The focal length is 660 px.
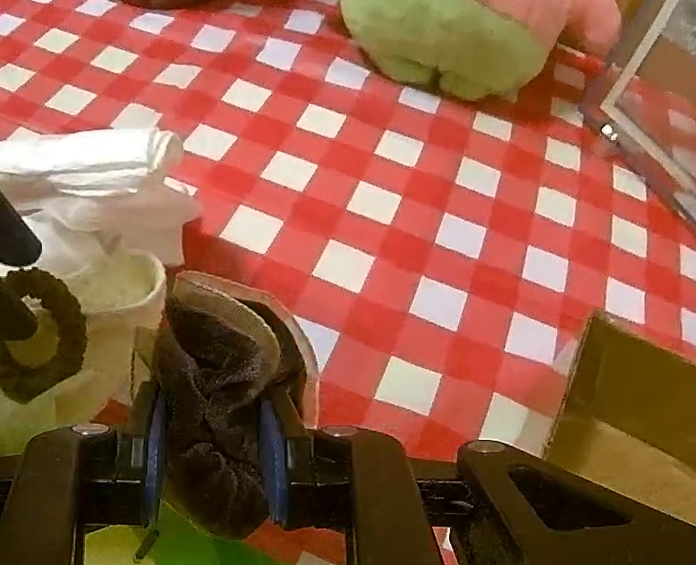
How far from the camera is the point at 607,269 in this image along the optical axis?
0.393 meters

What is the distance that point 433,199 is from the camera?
40.2cm

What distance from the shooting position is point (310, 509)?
3.72 inches

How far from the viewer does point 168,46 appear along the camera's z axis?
0.463 meters

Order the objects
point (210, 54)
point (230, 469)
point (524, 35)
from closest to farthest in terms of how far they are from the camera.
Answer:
1. point (230, 469)
2. point (524, 35)
3. point (210, 54)

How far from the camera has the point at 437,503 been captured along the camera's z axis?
0.087 m

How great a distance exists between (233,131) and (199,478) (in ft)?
1.035

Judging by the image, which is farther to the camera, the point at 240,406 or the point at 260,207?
the point at 260,207

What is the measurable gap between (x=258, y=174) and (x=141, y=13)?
0.209 m

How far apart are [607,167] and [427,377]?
234 mm

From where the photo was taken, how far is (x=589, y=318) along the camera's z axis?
0.910ft

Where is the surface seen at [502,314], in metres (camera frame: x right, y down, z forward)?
(0.084, 0.018, 0.358)

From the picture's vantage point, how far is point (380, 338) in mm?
335

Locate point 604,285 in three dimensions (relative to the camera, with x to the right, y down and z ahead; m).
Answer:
(0.156, 0.004, 0.383)

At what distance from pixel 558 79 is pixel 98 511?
0.510 m

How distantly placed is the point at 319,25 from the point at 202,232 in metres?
0.234

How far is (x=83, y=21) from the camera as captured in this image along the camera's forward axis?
47.1 cm

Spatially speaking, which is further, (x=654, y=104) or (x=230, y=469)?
(x=654, y=104)

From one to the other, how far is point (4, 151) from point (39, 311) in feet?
0.315

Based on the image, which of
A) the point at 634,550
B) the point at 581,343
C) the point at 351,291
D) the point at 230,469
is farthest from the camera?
the point at 351,291

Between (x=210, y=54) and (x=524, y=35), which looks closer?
(x=524, y=35)

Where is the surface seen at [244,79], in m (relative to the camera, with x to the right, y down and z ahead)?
(-0.069, -0.142, 0.448)

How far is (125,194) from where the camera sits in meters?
0.265
